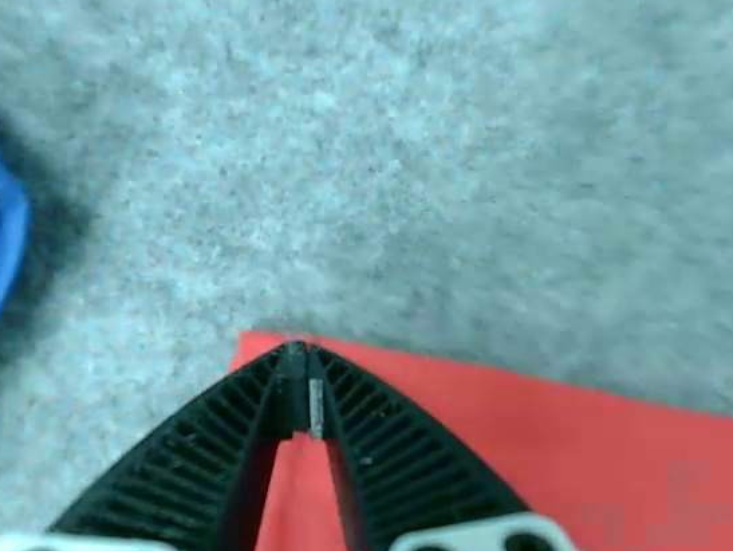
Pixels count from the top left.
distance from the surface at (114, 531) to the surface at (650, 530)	0.123 m.
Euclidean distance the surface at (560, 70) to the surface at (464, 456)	0.090 m.
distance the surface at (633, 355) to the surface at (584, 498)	0.037 m.
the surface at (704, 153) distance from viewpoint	0.146 m.
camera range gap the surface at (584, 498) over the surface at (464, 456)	0.052 m.
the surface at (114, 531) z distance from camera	0.079 m.
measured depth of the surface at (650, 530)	0.147 m.
